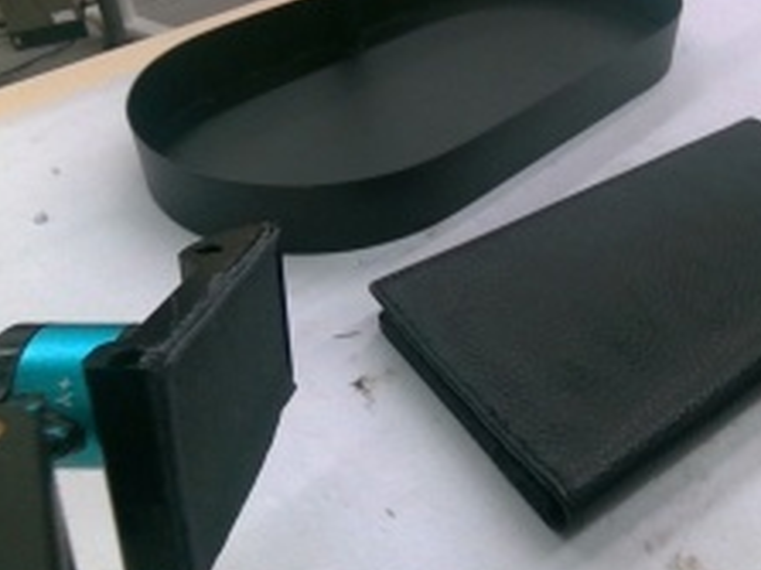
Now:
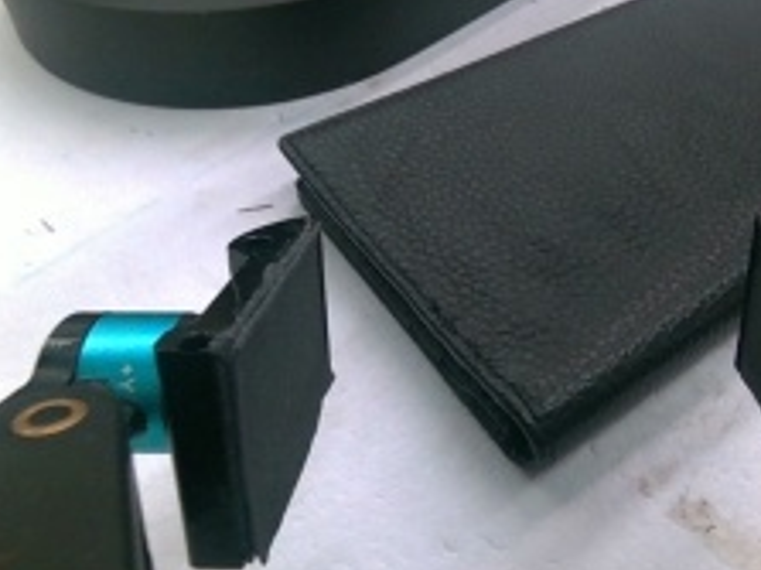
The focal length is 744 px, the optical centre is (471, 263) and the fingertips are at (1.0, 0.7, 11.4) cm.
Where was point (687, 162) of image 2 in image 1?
[676, 301]
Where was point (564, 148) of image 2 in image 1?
[584, 291]
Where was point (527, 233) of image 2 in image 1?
[557, 357]
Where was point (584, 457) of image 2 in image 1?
[603, 525]
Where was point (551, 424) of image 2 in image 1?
[580, 497]
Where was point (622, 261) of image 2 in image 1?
[628, 378]
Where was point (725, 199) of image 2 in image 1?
[703, 331]
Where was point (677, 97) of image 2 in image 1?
[668, 249]
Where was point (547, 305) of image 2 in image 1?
[574, 411]
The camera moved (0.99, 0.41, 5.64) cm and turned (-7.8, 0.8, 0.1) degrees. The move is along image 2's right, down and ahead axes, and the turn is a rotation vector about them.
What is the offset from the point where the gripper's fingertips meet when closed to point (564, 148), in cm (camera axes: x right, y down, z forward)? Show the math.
Same point in image 1: (584, 291)
Lens distortion: small
Without the rotation = (584, 291) rotated by (7.8, -0.8, -0.1) degrees = (574, 189)
Parallax in y = 189 − 148 = 41 px
Pixels from centre = 189 − 263 = -74 px
Depth = (focal length × move down − pixels from centre × move ahead) ÷ parallax = (744 × 0.41 − (-74) × 5.64) ÷ 41 = (305.04 − (-417.36)) ÷ 41 = 722.4 ÷ 41 = 17.6 cm
Right of the camera = (x − centre x) × depth ÷ focal length = (564 − 471) × 17.6 ÷ 744 = 2.2 cm
Down from the camera = (y − centre y) × depth ÷ focal length = (148 − 263) × 17.6 ÷ 744 = -2.7 cm
Offset = (right, down, depth) − fingertips = (2.2, -2.7, 17.6) − (1.0, 0.7, 11.4) = (1.2, -3.4, 6.2) cm
Between the fingers? no
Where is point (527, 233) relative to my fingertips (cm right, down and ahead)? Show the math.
Same point in image 1: (557, 357)
Lens distortion: small
Without the rotation = (557, 357) rotated by (7.8, -0.8, -0.1) degrees = (546, 255)
Parallax in y = 255 − 233 = 22 px
Pixels from centre = 255 − 263 = -8 px
Depth = (focal length × move down − pixels from centre × move ahead) ÷ parallax = (744 × 0.41 − (-8) × 5.64) ÷ 22 = (305.04 − (-45.12)) ÷ 22 = 350.16 ÷ 22 = 15.9 cm
Right of the camera = (x − centre x) × depth ÷ focal length = (527 − 471) × 15.9 ÷ 744 = 1.2 cm
Down from the camera = (y − centre y) × depth ÷ focal length = (233 − 263) × 15.9 ÷ 744 = -0.6 cm
Offset = (right, down, depth) − fingertips = (1.2, -0.6, 15.9) − (1.0, 0.7, 11.4) = (0.2, -1.3, 4.5) cm
Between the fingers? no
